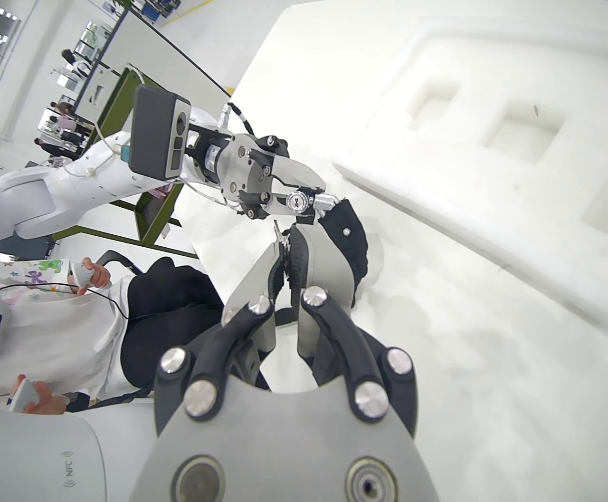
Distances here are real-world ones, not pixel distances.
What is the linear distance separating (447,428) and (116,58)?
2.14m

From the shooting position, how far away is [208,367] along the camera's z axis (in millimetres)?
64

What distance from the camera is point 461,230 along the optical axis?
198 mm

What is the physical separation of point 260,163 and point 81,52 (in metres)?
5.90

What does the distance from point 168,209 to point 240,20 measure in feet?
8.71

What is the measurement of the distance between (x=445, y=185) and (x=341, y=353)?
0.21 meters

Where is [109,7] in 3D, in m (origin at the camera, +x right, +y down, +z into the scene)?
(-3.251, -4.209, 3.577)

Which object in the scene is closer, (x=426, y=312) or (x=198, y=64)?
(x=426, y=312)

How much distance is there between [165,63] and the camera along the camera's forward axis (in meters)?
1.52

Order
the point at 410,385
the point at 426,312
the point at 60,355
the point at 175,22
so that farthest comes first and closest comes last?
1. the point at 175,22
2. the point at 60,355
3. the point at 426,312
4. the point at 410,385

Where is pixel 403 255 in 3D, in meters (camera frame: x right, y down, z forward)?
(0.123, 0.014, 0.251)

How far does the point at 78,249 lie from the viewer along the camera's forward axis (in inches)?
127.83

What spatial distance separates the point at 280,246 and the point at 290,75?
46.9cm

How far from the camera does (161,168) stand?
179mm

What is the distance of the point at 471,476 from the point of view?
0.17 metres

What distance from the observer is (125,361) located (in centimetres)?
62.6

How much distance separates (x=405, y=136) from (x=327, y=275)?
0.736 ft

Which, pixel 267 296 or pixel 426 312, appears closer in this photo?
pixel 267 296

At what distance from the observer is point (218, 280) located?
1.458ft

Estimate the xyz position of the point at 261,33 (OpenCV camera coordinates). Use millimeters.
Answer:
(-283, -1907, 1968)

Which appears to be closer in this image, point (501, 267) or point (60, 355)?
point (501, 267)

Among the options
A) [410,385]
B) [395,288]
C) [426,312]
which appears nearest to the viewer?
[410,385]

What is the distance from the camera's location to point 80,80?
3.59m
